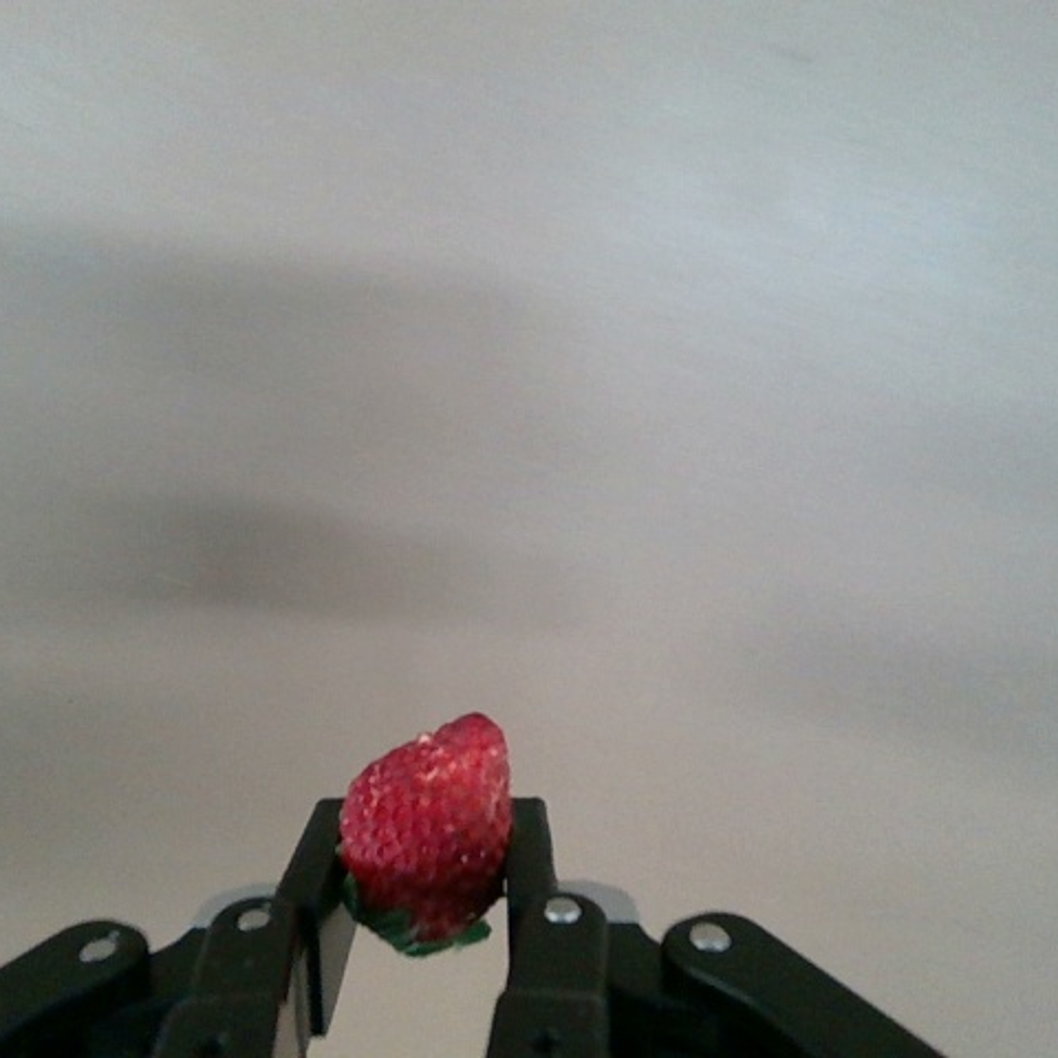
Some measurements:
I'm about to grab the red strawberry at (424, 821). How wide is it? [metres] Number only.
Answer: 0.027
Camera-to-red strawberry at (424, 821) range? [metres] Number only.
Answer: 0.132
